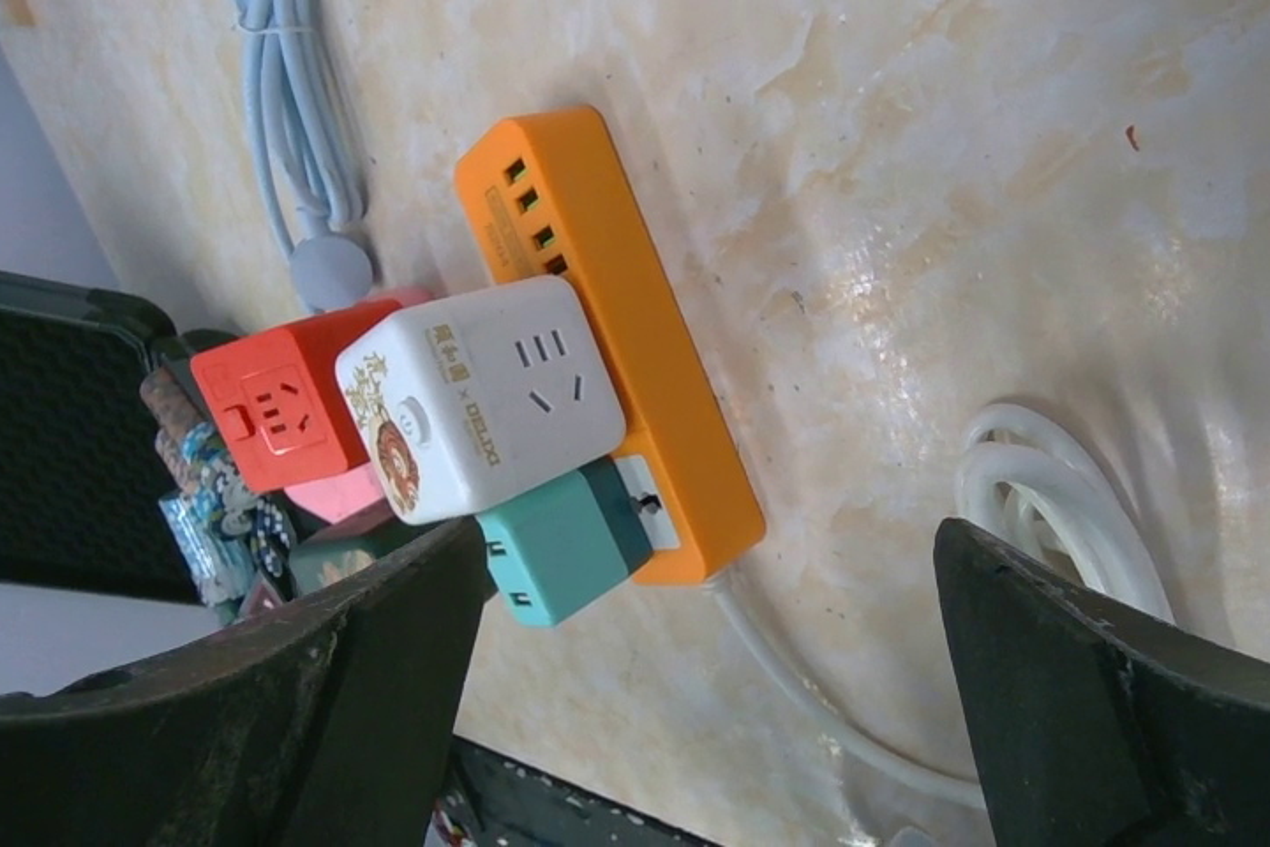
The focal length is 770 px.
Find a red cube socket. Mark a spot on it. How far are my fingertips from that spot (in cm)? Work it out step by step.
Where the fingertips would meet: pixel (711, 534), depth ≈ 14.9 cm
Red cube socket: pixel (267, 380), depth ≈ 28.5 cm
Forward = object depth - fingertip depth = 28.5 - 14.9 = 13.6 cm
Right of the fingertips ≈ -17.1 cm
Down from the fingertips ≈ -3.9 cm
Distance = sqrt(forward^2 + right^2 + down^2) = sqrt(13.6^2 + (-17.1)^2 + (-3.9)^2) = 22.2 cm
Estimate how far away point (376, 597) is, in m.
0.101
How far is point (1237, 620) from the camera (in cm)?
17.5
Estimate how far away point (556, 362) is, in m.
0.220
